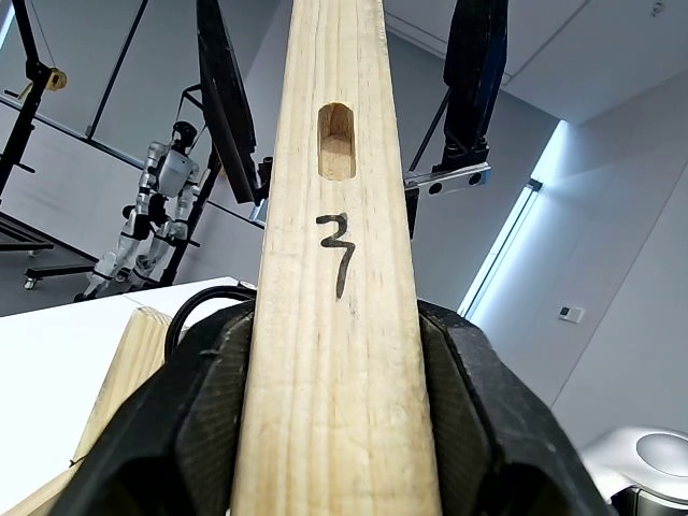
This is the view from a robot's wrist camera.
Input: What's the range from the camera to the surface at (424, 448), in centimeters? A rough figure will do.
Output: Around 7 cm
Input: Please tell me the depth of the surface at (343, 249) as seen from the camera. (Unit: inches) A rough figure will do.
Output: Around 3 in
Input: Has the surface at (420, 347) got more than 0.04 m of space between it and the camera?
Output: Yes
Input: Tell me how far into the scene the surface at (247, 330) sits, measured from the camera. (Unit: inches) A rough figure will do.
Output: Around 3 in
